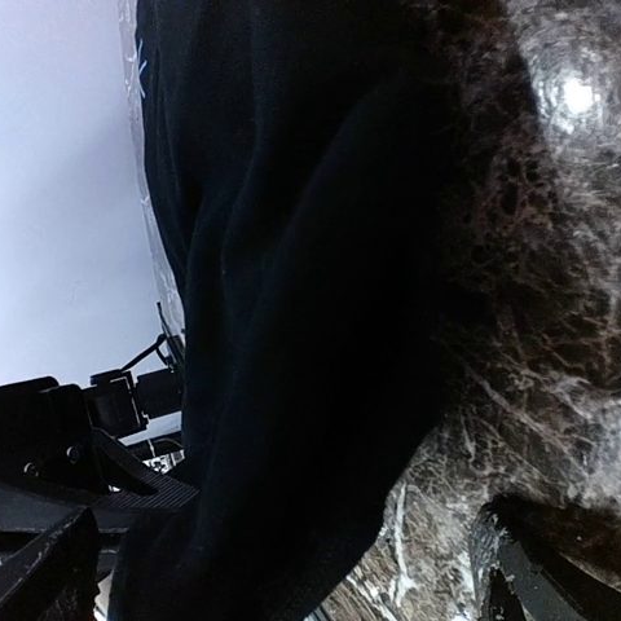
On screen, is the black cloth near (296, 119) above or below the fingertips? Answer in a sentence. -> The black cloth near (296, 119) appears above the fingertips in the photo.
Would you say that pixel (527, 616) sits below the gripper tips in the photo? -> Yes.
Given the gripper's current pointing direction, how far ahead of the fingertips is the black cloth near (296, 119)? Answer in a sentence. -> Moving straight along its axis, the tool tip reaches the level of the black cloth after 4 cm.
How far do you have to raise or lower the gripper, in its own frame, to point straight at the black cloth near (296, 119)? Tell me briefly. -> Move 9 cm up.
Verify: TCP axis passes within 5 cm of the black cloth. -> No.
